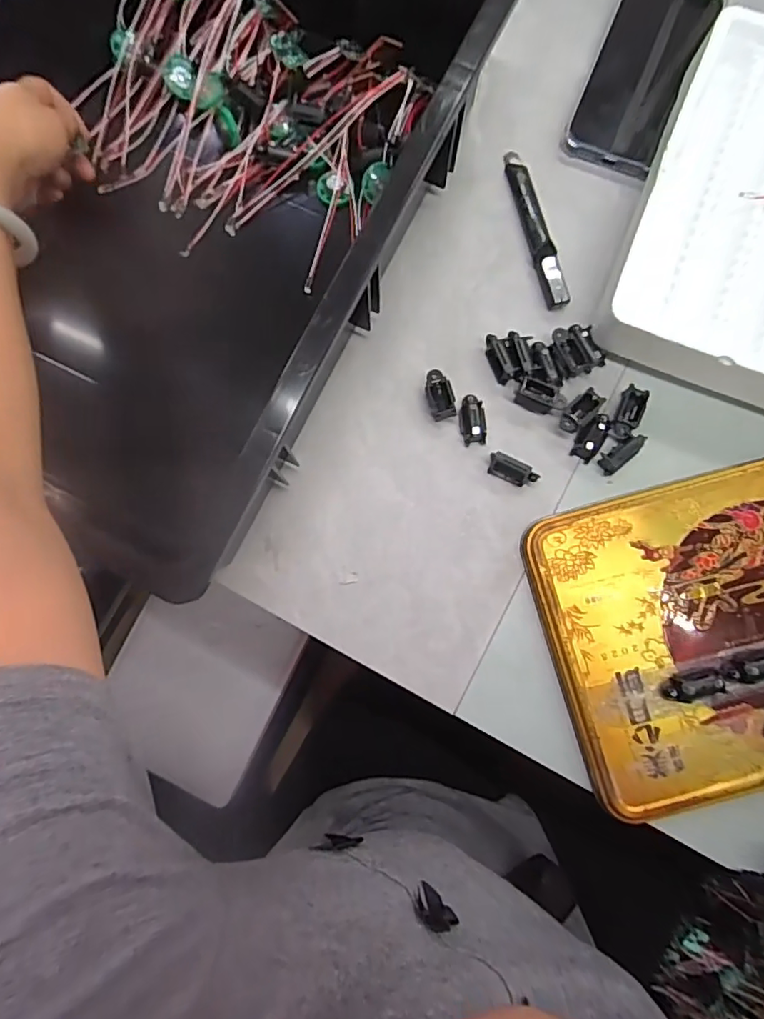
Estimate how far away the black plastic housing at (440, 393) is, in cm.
38.5
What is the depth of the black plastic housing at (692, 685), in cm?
33.4
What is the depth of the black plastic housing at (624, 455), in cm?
37.2
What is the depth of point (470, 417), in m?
0.371
